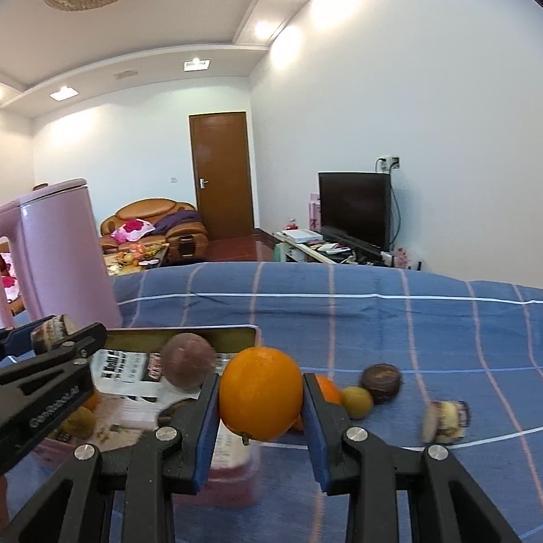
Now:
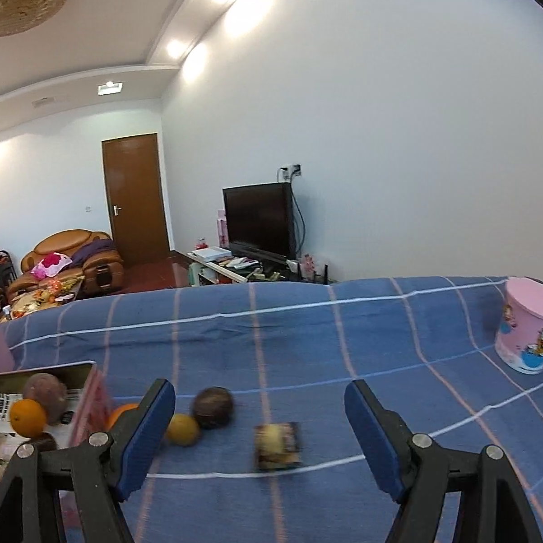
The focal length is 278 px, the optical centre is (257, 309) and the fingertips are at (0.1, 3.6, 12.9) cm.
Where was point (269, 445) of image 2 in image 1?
[447, 419]
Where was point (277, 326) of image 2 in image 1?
[426, 313]
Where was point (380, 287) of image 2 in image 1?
[506, 292]
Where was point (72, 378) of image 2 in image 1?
[224, 342]
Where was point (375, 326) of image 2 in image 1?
[501, 326]
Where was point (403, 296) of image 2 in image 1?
[523, 303]
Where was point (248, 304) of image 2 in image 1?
[402, 289]
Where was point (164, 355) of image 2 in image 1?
[317, 328]
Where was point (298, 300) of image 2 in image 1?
[443, 292]
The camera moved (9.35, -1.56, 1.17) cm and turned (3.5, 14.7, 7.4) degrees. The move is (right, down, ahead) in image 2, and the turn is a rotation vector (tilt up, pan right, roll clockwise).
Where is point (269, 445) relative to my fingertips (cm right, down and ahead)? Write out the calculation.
Match in image 1: (447, 419)
Lens distortion: too large to triangulate
Estimated depth ≈ 16.5 cm
Right of the camera ≈ 0.7 cm
Down from the camera ≈ 8.8 cm
From the fingertips = (right, down, depth) - fingertips = (0.7, 8.8, 16.5) - (0.1, 3.6, 12.9) = (0.6, 5.2, 3.6) cm
If I closed now, would that point be between the fingertips? no
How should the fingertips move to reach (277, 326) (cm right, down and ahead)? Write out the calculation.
Match in image 1: (426, 313)
Lens distortion: too large to triangulate
Estimated depth ≈ 29.6 cm
Right of the camera = (x - centre x) * depth / focal length = (277 - 257) * 29.6 / 278 = 2.1 cm
Down from the camera = (y - centre y) * depth / focal length = (326 - 309) * 29.6 / 278 = 1.8 cm
From the fingertips = (right, down, depth) - fingertips = (2.1, 1.8, 29.6) - (0.1, 3.6, 12.9) = (2.0, -1.8, 16.7) cm
If I closed now, would that point be between the fingertips? no
